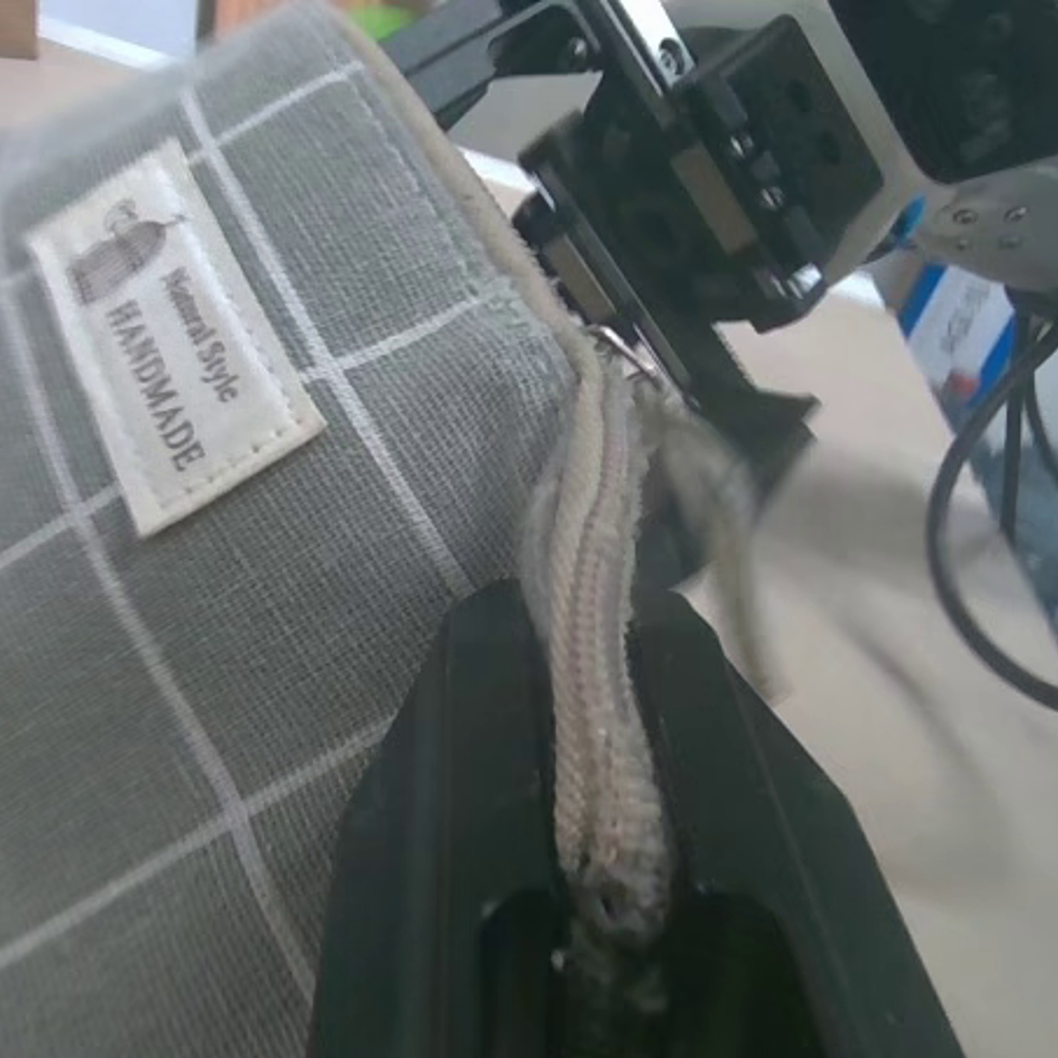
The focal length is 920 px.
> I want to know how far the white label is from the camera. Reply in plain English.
It's roughly 114mm from the lens.
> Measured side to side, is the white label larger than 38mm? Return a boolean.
false
